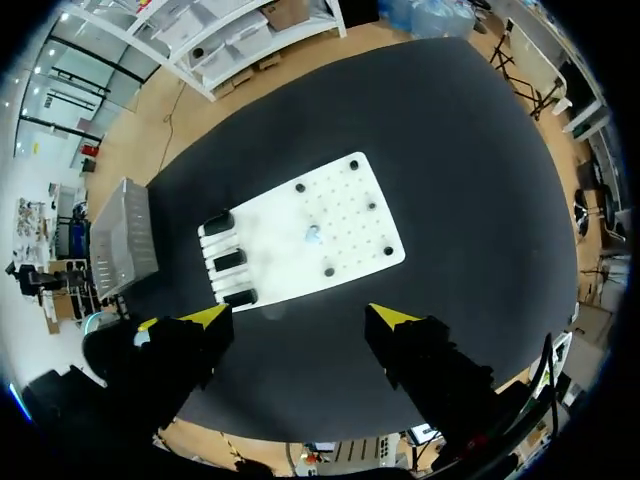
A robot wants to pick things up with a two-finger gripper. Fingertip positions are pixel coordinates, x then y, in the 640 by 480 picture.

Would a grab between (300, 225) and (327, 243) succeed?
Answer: Yes

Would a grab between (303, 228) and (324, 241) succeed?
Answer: Yes

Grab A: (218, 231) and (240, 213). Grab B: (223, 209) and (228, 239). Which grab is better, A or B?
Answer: B

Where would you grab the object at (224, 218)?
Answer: [[221, 211], [226, 239]]

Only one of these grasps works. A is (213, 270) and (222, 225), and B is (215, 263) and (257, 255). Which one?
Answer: B

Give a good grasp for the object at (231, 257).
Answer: [[231, 247], [239, 273]]

